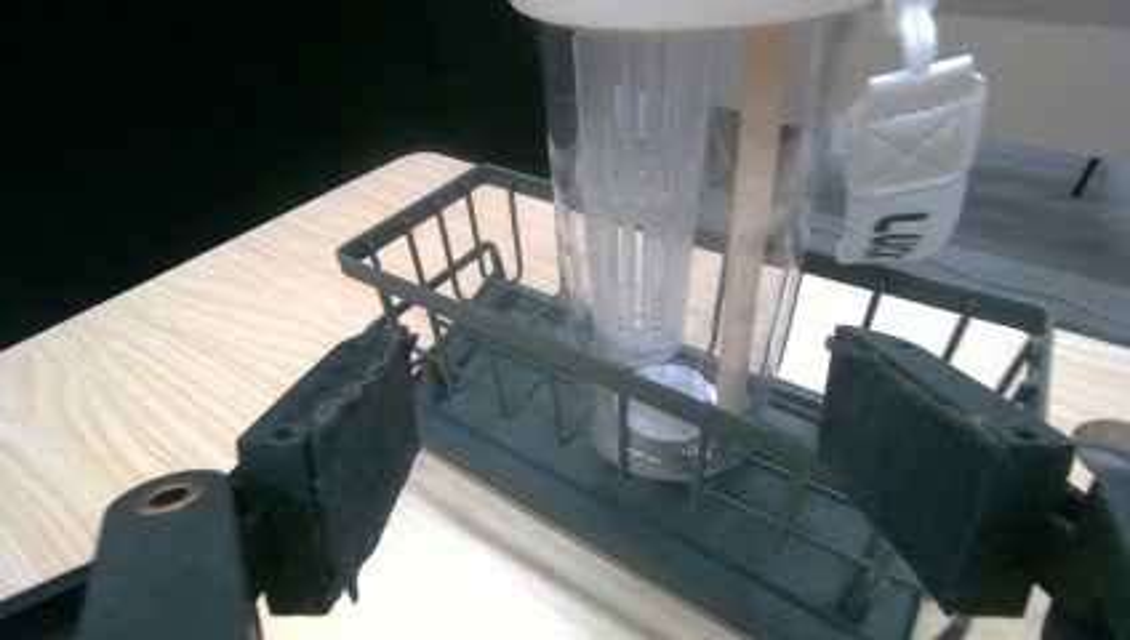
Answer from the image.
[request] Can you estimate how wide the white strap tag at (904, 161) actually is?
a) 1.1 inches b) 0.7 inches
[reply] a
[request] Camera distance of the basket at (534, 401)?
a) 5.8 inches b) 10.3 inches c) 18.3 inches
[reply] b
[request] distance from camera to the bottle at (680, 252)?
a) 3.7 inches b) 5.7 inches c) 2.4 inches
[reply] b
[request] How far is the white strap tag at (904, 161) from where the picture was taken?
a) 5.2 inches b) 1.3 inches c) 2.1 inches d) 3.3 inches
[reply] a
